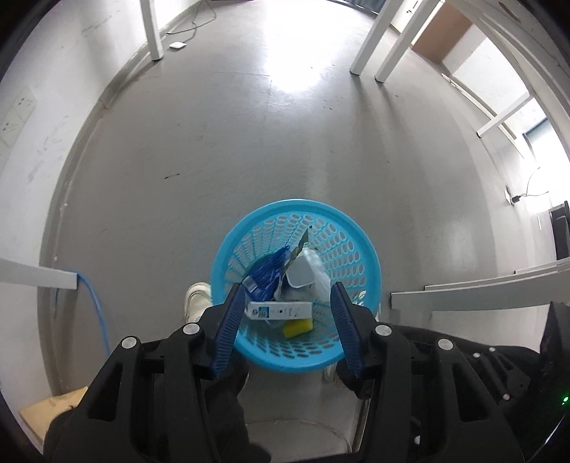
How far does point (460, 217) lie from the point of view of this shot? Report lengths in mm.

Looks like 728 mm.

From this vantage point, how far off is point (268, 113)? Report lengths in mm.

I'd say 652 mm.

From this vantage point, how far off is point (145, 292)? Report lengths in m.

The camera is 0.456 m from point (145, 292).

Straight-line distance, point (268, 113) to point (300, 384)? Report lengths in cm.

They're about 81.8 cm apart.

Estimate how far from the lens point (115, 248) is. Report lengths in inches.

Approximately 18.2 in.

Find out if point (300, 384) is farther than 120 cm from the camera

no

